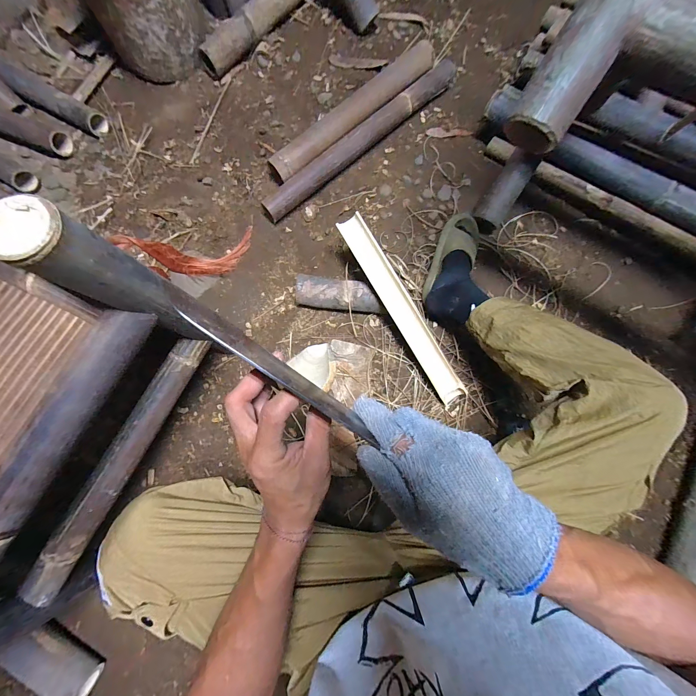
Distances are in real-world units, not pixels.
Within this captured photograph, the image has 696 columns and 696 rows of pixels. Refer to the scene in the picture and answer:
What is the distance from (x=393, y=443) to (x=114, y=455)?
0.572 metres

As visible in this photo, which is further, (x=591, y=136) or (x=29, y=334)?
(x=591, y=136)

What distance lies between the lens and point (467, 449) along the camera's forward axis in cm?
21.7

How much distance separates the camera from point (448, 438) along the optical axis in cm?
21.9

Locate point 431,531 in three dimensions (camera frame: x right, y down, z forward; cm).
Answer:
(5.7, 12.5, 19.9)

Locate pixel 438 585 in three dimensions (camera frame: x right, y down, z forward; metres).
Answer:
(0.101, 0.264, 0.326)

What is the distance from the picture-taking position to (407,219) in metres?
0.796

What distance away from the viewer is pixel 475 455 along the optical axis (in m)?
0.218

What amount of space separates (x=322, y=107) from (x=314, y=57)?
6.89 inches

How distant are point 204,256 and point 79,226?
51.5cm

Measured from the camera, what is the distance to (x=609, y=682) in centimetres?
20.8

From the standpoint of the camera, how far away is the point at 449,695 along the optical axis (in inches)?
9.26

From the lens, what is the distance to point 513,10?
0.912 metres

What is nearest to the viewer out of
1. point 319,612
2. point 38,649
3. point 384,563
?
point 319,612

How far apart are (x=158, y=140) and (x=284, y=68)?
1.453 ft

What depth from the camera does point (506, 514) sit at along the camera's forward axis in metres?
0.200

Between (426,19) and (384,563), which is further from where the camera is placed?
(426,19)

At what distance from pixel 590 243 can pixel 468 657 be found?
951 millimetres

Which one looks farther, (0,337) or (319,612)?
(0,337)

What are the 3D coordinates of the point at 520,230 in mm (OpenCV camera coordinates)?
(469, -320, 795)

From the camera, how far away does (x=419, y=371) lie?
70.0 cm

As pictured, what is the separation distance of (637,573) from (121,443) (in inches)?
28.09

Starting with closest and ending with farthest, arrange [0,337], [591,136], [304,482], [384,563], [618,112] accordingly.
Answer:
[304,482] < [384,563] < [0,337] < [618,112] < [591,136]
